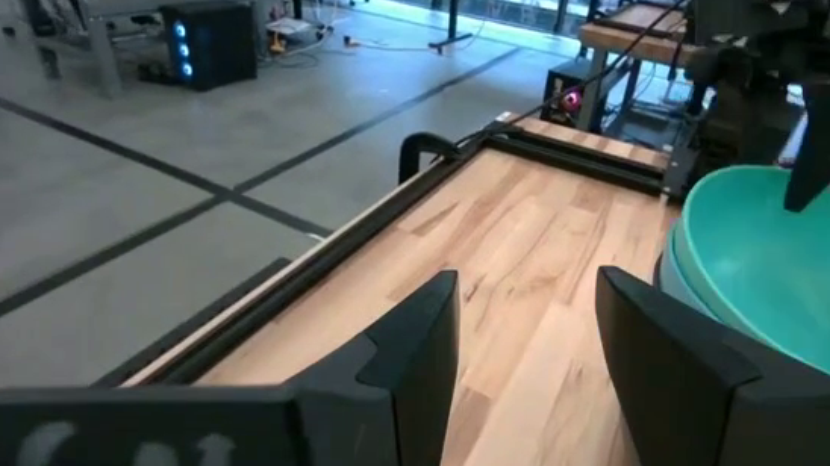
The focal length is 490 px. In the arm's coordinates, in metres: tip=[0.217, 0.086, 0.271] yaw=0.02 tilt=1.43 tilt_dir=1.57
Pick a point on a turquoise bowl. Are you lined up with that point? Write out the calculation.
Turquoise bowl: pixel (817, 277)
Going straight down, the gripper lands: below the picture
Offset right in the picture ≈ 0.216 m
Offset up in the picture ≈ 0.165 m
Picture right, in the arm's axes = (cos(yaw), sin(yaw)) = (cos(0.02), sin(0.02)) = (1.000, 0.020)
Picture up, in the arm's axes = (-sin(yaw), cos(yaw)) = (-0.020, 1.000)
Move = offset right · picture right + offset up · picture up = 0.216 · (1.000, 0.020) + 0.165 · (-0.020, 1.000) = (0.213, 0.169) m
Goal = tip + move = (0.217, 0.086) + (0.213, 0.169) = (0.430, 0.255) m
Length of the move = √(0.213² + 0.169²) = 0.272 m
Lined up (within 0.02 m)? 0.272 ≥ 0.02, so no
